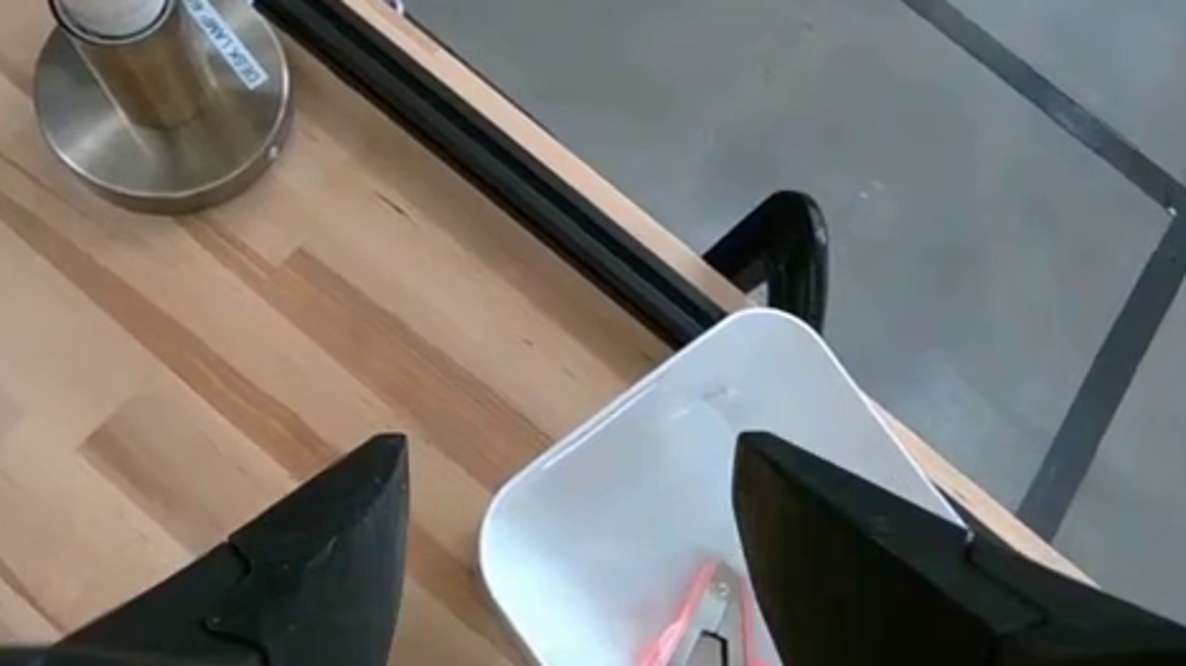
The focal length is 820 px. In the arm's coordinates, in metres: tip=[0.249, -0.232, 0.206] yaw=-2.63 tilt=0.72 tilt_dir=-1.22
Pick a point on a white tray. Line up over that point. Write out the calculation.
White tray: at (796, 410)
Going straight down, the gripper lands at: (477, 544)
Gap right in the picture ≈ 0.121 m
Gap up in the picture ≈ 0.052 m
Picture right, in the arm's axes = (cos(yaw), sin(yaw)) = (cos(-2.63), sin(-2.63)) = (-0.872, -0.490)
Picture up, in the arm's axes = (-sin(yaw), cos(yaw)) = (0.490, -0.872)
Move = gap right × picture right + gap up × picture up = 0.121 × (-0.872, -0.490) + 0.052 × (0.490, -0.872) = (-0.080, -0.105) m
Goal = tip + move = (0.249, -0.232) + (-0.080, -0.105) = (0.169, -0.337) m
Distance to move = √((-0.080)² + (-0.105)²) = 0.132 m
Lined up to begin with (within 0.02 m)? 0.132 ≥ 0.02, so no
